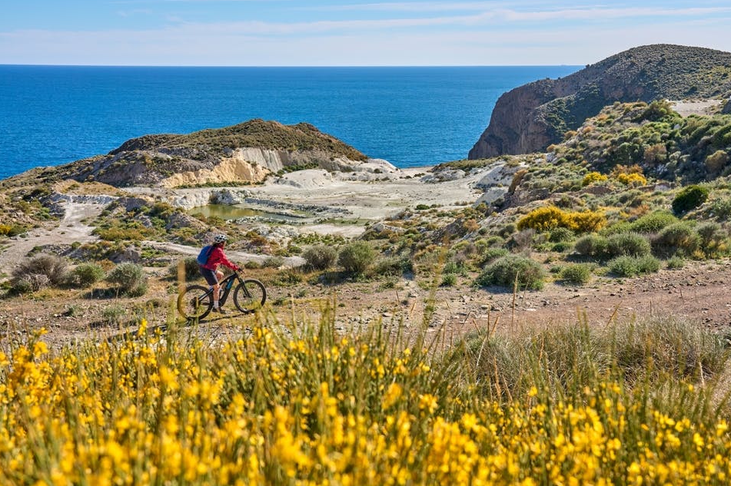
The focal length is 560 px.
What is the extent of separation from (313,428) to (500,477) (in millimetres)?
970

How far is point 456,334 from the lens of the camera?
329 inches

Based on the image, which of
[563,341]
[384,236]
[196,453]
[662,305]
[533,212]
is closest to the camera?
[196,453]

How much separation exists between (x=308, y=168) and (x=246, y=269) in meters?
45.5

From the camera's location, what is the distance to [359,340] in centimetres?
386

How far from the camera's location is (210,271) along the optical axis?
33.8 feet

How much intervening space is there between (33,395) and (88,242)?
29.9 metres

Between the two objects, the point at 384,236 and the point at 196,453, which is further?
the point at 384,236

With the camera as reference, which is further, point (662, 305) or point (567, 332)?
point (662, 305)

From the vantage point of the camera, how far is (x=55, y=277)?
1570cm

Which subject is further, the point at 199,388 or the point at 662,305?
the point at 662,305

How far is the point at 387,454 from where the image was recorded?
2193 mm

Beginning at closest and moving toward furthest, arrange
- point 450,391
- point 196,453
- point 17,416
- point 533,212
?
point 196,453
point 17,416
point 450,391
point 533,212

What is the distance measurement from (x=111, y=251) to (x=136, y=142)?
4107 centimetres

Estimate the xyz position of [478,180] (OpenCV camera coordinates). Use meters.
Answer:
(10.34, -5.69, 51.45)

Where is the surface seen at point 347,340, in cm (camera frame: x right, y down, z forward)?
(-12, 63, 366)

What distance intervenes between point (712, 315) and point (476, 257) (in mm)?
6849

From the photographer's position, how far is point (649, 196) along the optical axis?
70.4 ft

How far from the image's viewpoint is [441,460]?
2.30 meters

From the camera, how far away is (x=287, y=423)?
2509mm

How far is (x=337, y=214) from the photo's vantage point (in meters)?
43.2

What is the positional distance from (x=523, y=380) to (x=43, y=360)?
4095 mm

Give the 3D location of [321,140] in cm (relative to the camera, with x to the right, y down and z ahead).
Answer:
(-540, -1262, 6964)
